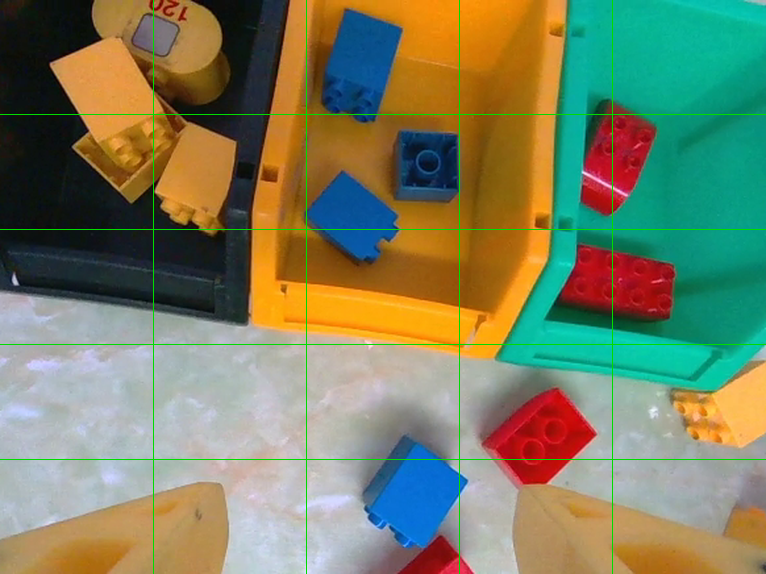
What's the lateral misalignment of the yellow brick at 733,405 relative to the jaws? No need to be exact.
right by 189 millimeters
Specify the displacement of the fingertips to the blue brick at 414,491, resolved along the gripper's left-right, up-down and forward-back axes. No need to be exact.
right by 20 millimeters, down by 118 millimeters, forward by 104 millimeters
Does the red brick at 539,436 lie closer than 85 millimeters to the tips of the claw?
no
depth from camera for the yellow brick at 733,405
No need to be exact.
267 millimeters
